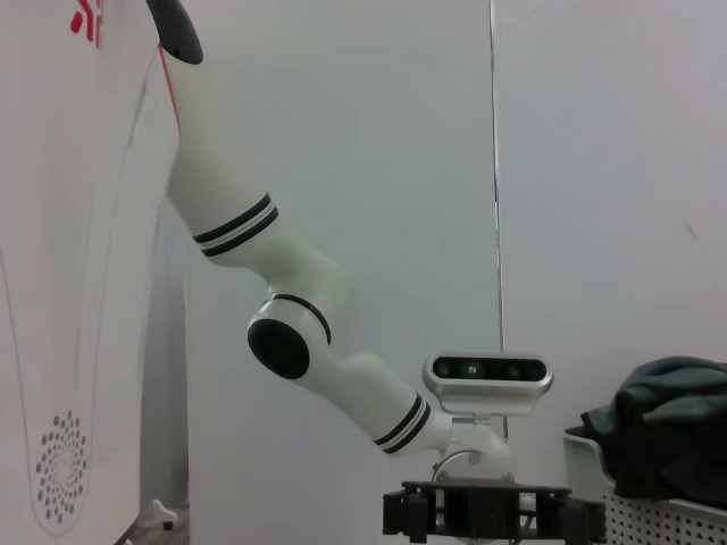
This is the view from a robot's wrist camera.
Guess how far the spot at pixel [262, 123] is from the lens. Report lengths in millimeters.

Around 830 mm

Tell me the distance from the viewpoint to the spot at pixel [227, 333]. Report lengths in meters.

Around 0.821 m

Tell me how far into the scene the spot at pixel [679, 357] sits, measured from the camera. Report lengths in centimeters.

Around 73.0 cm

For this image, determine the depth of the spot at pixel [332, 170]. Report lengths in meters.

Around 0.832 m

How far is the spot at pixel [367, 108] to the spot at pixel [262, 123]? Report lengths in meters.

Around 0.127 m

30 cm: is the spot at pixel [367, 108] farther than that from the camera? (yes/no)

Yes

